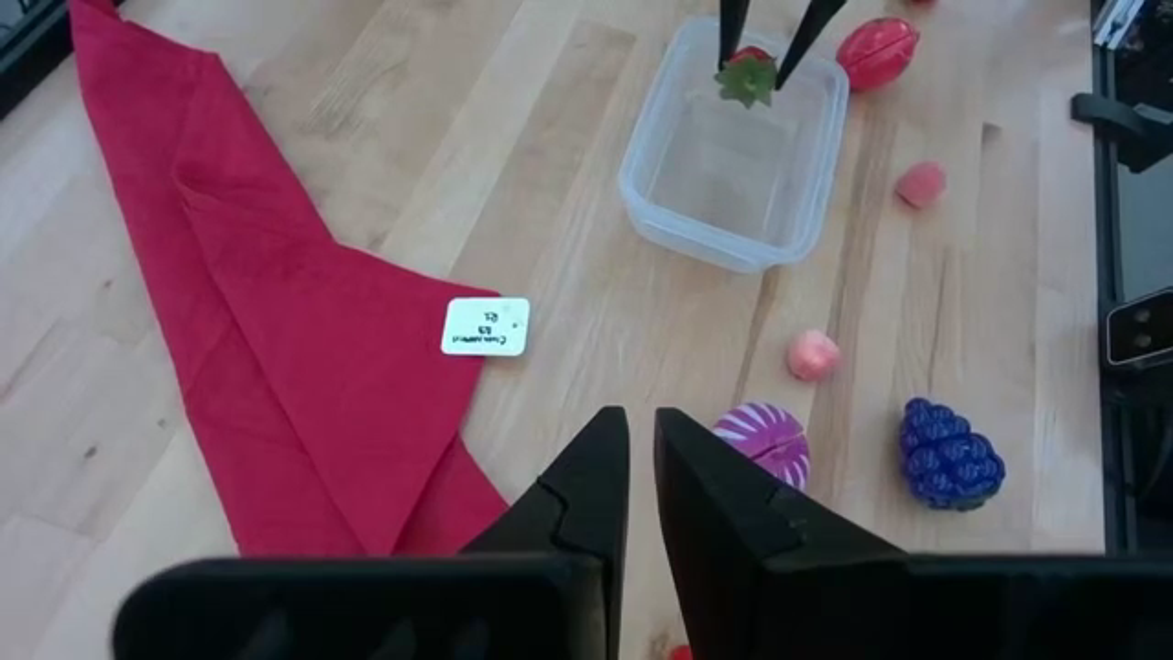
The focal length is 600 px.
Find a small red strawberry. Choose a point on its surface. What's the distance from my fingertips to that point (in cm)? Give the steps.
Where the fingertips would meet: at (646, 439), depth ≈ 11.0 cm
Small red strawberry: at (746, 76), depth ≈ 35.9 cm
Ahead = object depth - fingertip depth = 35.9 - 11.0 = 24.9 cm
Right of the fingertips ≈ 8.4 cm
Down from the fingertips ≈ -17.7 cm
Straight-line distance = √(ahead² + right² + down²) = √(24.9² + 8.4² + (-17.7)²) = 31.7 cm
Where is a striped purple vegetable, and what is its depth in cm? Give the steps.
Location: (759, 428)
Opposite edges: (733, 410), (809, 465)
Size in the image = √((809 - 733)² + (465 - 410)²) = 94 px
True size ≈ 4.7 cm
Distance from the camera = focal length · true size / size in the image = 600 · 4.7 / 94 = 30.0 cm
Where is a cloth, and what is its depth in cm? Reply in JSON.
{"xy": [327, 395], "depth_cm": 31.7}
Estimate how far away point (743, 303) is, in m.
0.377
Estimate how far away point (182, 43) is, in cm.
40.1
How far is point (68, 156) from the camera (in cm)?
35.8
